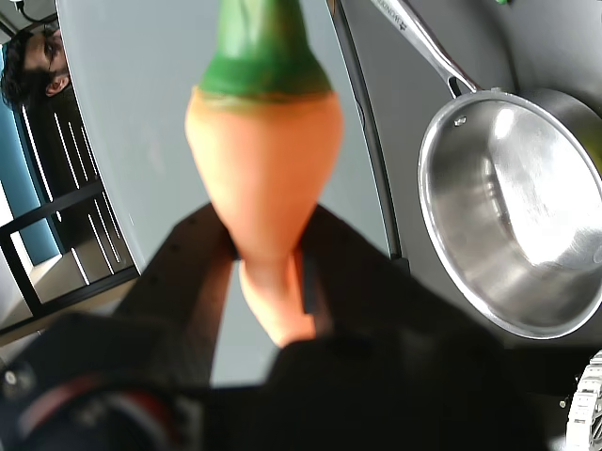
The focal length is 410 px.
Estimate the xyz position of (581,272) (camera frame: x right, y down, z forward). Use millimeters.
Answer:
(291, 44, 313)

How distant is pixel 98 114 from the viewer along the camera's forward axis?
49.8 cm

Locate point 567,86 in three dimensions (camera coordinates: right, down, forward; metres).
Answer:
(0.244, -0.125, 0.265)

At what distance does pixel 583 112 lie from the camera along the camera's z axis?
0.235 m

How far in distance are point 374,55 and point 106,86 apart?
1.212 feet

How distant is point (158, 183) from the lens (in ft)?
1.781

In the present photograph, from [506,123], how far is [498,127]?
11mm

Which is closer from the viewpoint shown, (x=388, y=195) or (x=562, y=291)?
(x=562, y=291)

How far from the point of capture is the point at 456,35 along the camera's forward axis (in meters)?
0.355

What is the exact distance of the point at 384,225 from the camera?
63.6cm

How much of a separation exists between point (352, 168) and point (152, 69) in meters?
0.327

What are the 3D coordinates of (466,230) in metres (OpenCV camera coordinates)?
(0.182, 0.002, 0.392)

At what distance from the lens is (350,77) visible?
1.808 ft

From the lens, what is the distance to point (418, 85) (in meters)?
0.451

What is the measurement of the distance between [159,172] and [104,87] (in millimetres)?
150

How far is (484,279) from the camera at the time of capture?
1.243ft

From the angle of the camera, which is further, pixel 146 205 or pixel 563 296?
pixel 146 205

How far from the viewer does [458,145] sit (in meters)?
0.361

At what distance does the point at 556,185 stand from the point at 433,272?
28.7 cm

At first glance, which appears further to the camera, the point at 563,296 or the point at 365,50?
the point at 365,50

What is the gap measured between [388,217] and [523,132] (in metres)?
0.309
